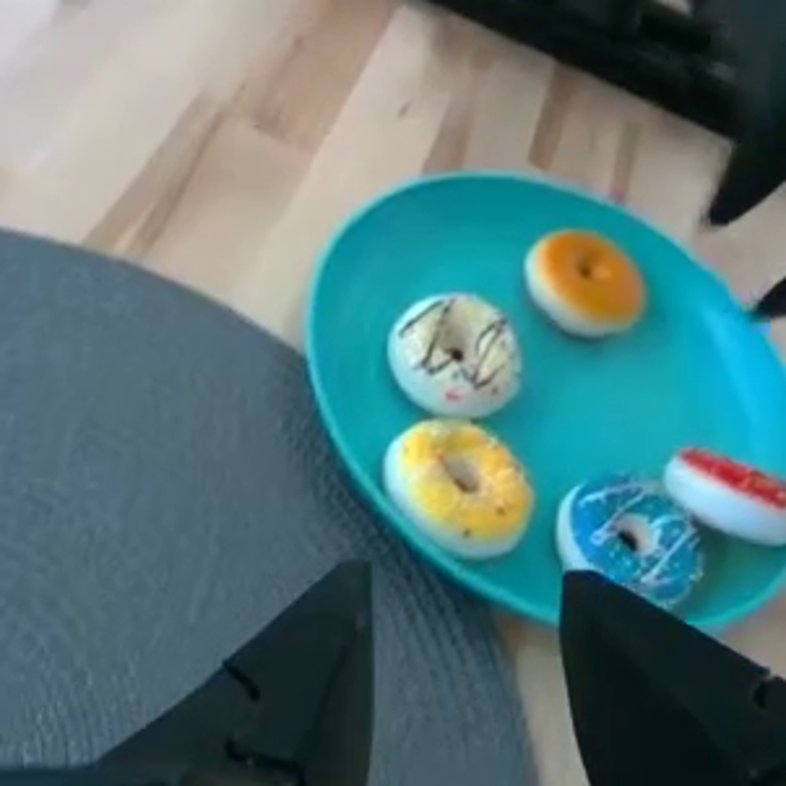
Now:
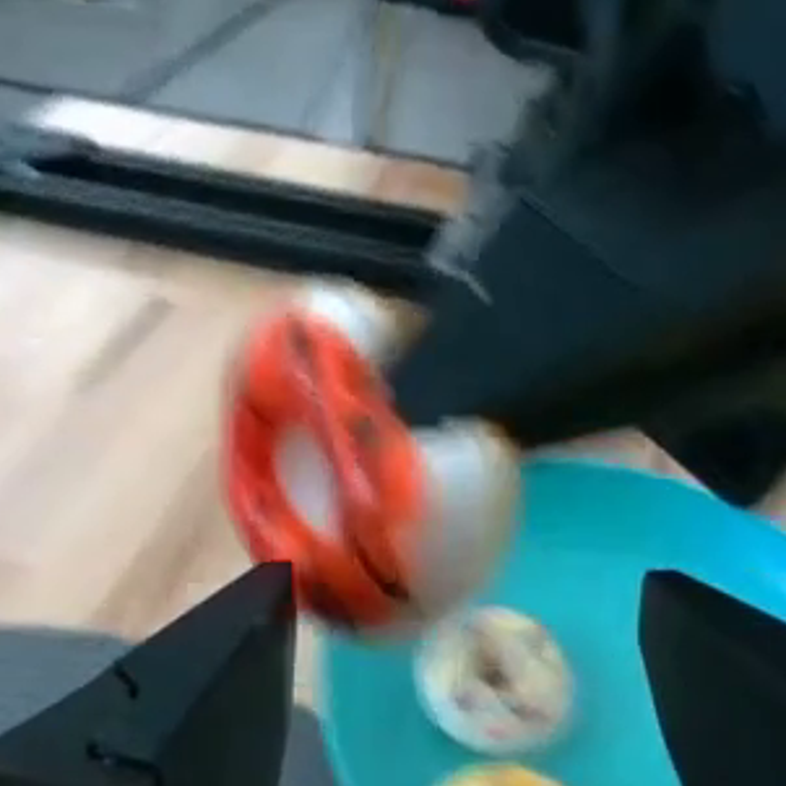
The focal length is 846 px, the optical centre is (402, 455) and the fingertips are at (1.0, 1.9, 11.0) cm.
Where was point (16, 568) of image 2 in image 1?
[7, 175]
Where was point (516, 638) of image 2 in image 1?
[478, 322]
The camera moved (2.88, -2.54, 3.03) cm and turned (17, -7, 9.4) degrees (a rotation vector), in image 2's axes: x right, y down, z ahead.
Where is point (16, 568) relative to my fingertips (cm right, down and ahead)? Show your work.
In image 1: (7, 175)
Lens distortion: small
Without the rotation = (7, 175) rotated by (-17, 7, -9.4) degrees = (123, 495)
Shift in x = 123 - 16 = 107 px
Pixels from centre = 123 - 402 = -279 px
Depth = (focal length * move right - pixels from centre * move ahead) / shift = (846 * 2.88 - (-279) * 3.03) / 107 = (2436.48 - (-845.37)) / 107 = 3281.85 / 107 = 30.7 cm
Right of the camera = (x - centre x) * depth / focal length = (16 - 402) * 30.7 / 846 = -14.0 cm
Down from the camera = (y - centre y) * depth / focal length = (568 - 455) * 30.7 / 846 = 4.1 cm
From the fingertips = (right, down, depth) - fingertips = (-14.0, 4.1, 30.7) - (1.0, 1.9, 11.0) = (-15.0, 2.2, 19.7) cm
Would closing now pinch that exact spot? no
